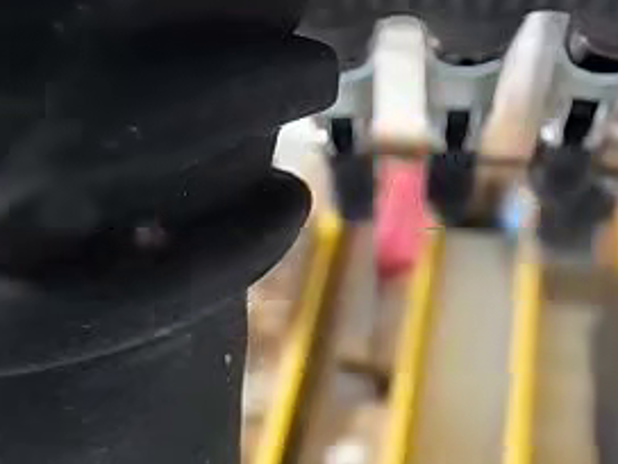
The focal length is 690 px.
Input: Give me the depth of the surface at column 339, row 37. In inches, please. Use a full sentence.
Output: The distance from the camera to the surface at column 339, row 37 is 4.3 inches.
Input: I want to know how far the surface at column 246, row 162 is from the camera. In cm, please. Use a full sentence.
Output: From where the picture was taken, the surface at column 246, row 162 is about 6.8 centimetres away.
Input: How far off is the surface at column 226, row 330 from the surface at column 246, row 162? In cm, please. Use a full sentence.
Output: The segment joining the surface at column 246, row 162 and the surface at column 226, row 330 has a length of 1.9 centimetres.
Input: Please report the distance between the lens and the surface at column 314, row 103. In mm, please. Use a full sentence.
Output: From the lens, the surface at column 314, row 103 is about 66 millimetres away.
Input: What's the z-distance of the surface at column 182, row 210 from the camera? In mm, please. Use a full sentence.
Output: The surface at column 182, row 210 is at a depth of 63 millimetres.
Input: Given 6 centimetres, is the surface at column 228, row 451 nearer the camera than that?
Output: No
